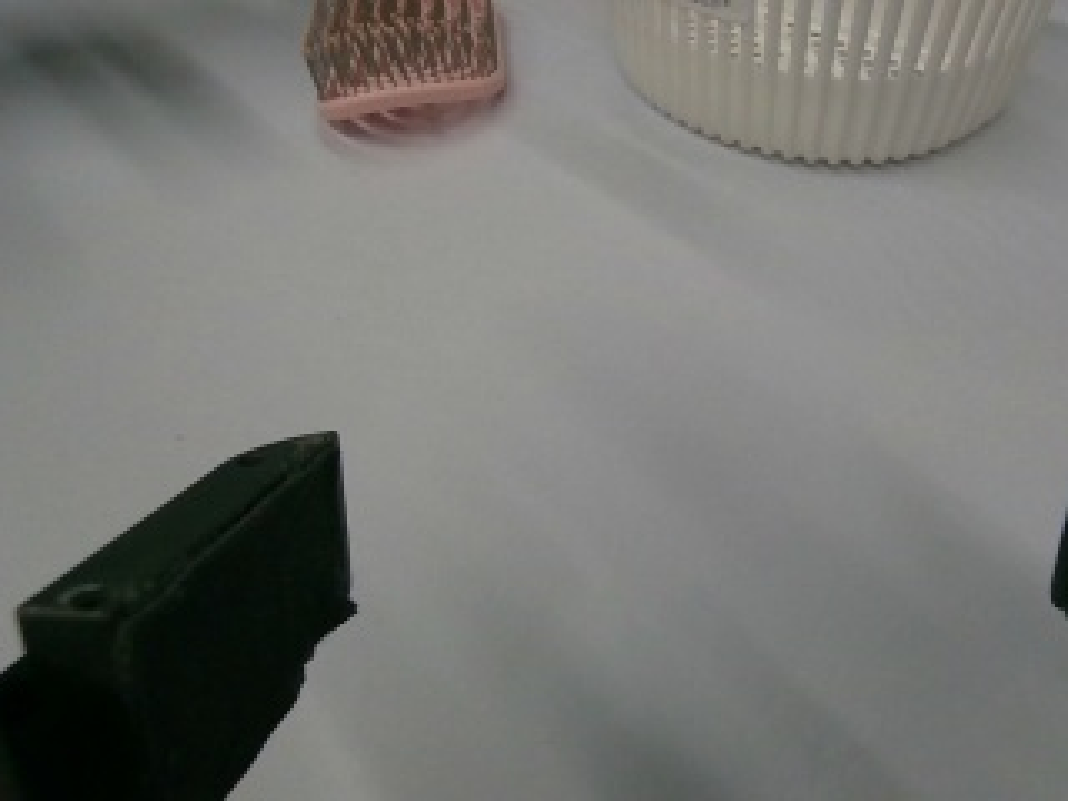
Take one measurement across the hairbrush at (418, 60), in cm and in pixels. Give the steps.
True size ≈ 7.6 cm
Edge pixels: (308, 60), (502, 60)
Size in pixels = 502 - 308 = 194 px
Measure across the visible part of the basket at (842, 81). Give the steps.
True size ≈ 12.4 cm
Edge pixels: (632, 81), (1012, 81)
Size in pixels = 1012 - 632 = 380 px
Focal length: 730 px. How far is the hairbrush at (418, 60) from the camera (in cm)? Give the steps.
Distance = focal length · true size / size in pixels = 730 · 7.6 / 194 = 28.6 cm
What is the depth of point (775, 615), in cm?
14.3
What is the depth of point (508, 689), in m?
0.138
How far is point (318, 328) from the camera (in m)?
0.205
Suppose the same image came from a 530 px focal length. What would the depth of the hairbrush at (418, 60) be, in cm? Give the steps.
Distance = focal length · true size / size in pixels = 530 · 7.6 / 194 = 20.8 cm
